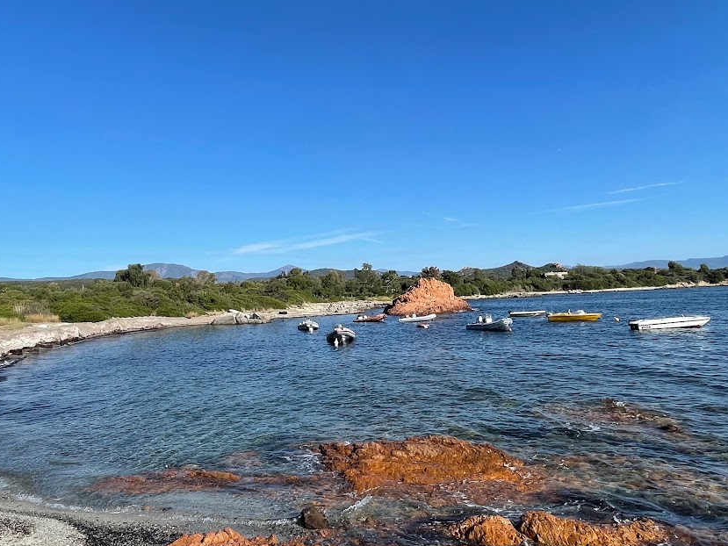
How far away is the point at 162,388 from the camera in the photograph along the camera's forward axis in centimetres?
2875

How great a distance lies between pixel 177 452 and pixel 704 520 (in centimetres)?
1348

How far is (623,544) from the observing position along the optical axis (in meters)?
10.4

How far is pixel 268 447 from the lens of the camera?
1766cm

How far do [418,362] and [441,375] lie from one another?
5809 mm

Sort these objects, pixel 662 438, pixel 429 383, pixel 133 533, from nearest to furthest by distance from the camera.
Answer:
1. pixel 133 533
2. pixel 662 438
3. pixel 429 383

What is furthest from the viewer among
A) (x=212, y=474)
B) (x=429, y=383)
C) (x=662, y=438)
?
(x=429, y=383)

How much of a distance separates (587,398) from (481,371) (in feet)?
27.6

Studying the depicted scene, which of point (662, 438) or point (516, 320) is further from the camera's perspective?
point (516, 320)

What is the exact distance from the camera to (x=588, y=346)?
42.2 metres

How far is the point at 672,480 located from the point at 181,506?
11.2 m

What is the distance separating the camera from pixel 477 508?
1211 cm

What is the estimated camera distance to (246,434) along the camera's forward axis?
1927 cm

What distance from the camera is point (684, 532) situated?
11.0 meters

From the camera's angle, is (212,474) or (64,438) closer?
(212,474)

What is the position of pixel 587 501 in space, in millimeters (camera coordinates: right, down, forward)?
(4562, 4775, 12598)

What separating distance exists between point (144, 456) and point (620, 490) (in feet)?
42.5

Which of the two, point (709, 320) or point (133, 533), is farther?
point (709, 320)

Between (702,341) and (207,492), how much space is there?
40569 mm

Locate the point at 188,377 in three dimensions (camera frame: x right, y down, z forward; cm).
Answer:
(-1097, 628, 3269)

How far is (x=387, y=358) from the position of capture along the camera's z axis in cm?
4054

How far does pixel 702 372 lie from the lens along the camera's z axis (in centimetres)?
2954

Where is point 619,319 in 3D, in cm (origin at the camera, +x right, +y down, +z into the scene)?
(2753, 492, 6501)
